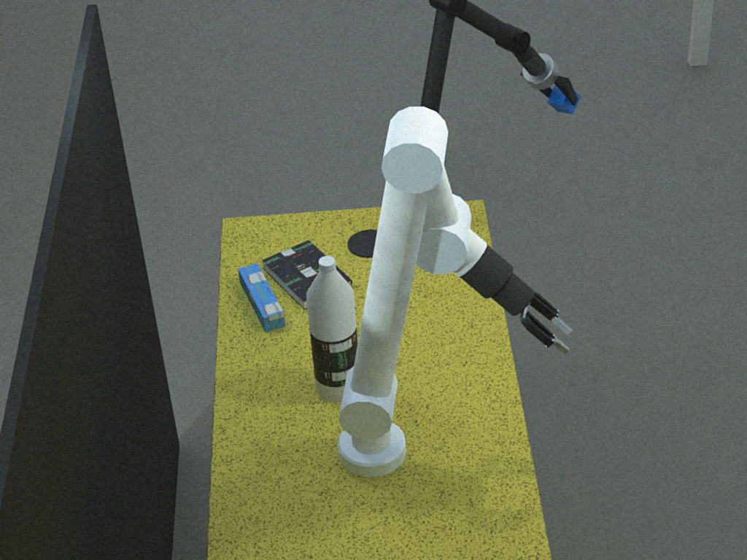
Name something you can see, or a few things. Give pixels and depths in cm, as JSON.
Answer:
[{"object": "box", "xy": [261, 297], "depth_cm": 304.7}, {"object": "book", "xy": [297, 270], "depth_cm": 313.9}]

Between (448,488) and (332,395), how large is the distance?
31.6cm

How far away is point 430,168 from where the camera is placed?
2.26 meters

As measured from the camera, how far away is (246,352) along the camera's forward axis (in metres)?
2.98

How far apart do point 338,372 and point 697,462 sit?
1.24 m

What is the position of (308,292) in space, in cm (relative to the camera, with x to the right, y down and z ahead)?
(-12.0, 2.2, 273.5)

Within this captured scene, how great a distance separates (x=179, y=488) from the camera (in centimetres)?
367.2

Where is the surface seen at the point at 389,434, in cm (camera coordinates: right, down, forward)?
(2.8, 27.9, 269.0)

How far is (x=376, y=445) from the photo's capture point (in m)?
2.68

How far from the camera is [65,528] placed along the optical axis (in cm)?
233.0

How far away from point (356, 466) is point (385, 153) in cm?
67.8

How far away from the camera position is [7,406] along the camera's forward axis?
208.7 centimetres

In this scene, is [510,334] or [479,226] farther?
[510,334]

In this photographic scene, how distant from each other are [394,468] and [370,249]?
0.66 metres

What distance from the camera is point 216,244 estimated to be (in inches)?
174.75

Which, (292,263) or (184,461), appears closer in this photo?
(292,263)

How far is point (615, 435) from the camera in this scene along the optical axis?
3736 millimetres
